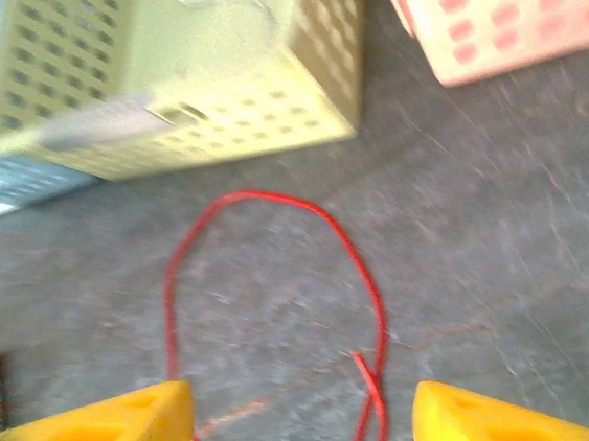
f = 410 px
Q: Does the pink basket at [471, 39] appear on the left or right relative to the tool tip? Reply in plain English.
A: Horizontally, the pink basket is offset from the gripper to the right.
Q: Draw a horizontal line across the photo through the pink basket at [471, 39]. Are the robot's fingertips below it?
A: Yes.
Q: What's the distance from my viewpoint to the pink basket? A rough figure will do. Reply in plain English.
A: From where the picture was taken, the pink basket is about 153 mm away.
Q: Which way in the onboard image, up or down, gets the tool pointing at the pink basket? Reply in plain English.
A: Judging by the wrist camera, the tool tip reaches alignment with the pink basket by moving up.
